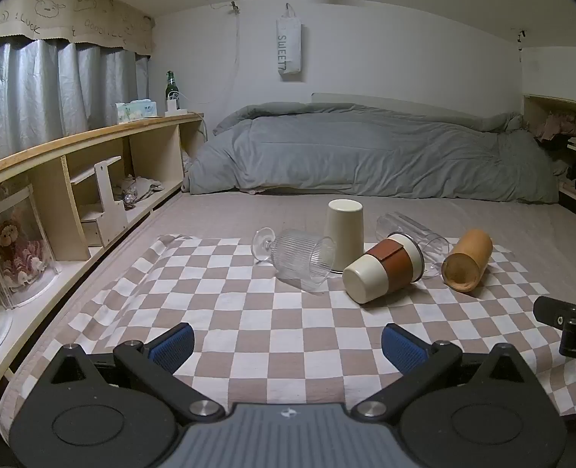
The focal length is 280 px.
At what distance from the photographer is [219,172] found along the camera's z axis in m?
1.019

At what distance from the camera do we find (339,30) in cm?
113.7

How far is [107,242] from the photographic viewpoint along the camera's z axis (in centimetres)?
59.6

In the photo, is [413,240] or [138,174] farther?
[138,174]

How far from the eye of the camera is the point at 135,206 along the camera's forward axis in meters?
0.837

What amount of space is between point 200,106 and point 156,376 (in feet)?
4.846

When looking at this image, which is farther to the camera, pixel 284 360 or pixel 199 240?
pixel 199 240

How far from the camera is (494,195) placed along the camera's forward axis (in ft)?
3.355

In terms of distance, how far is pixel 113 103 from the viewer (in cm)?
98.3

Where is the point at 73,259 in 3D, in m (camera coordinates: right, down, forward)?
(-0.495, 0.047, 0.517)

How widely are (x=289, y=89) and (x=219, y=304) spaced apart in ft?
3.995

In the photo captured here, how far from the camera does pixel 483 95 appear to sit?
47.25 inches

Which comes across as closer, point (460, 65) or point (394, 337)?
point (394, 337)

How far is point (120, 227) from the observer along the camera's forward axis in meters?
0.657

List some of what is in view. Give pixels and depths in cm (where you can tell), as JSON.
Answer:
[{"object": "ribbed stemmed glass", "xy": [299, 257]}, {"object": "wooden cup", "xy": [468, 261], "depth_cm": 36.0}, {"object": "checkered cloth", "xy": [251, 315], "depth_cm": 35.2}, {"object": "clear cup", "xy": [413, 235]}, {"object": "grey duvet", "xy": [364, 153], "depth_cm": 106.0}, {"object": "cream cup", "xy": [344, 227], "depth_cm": 42.1}]

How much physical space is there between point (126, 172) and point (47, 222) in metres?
0.655

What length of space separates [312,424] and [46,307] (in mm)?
564

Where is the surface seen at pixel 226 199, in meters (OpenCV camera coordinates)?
(-0.218, -0.126, 0.993)
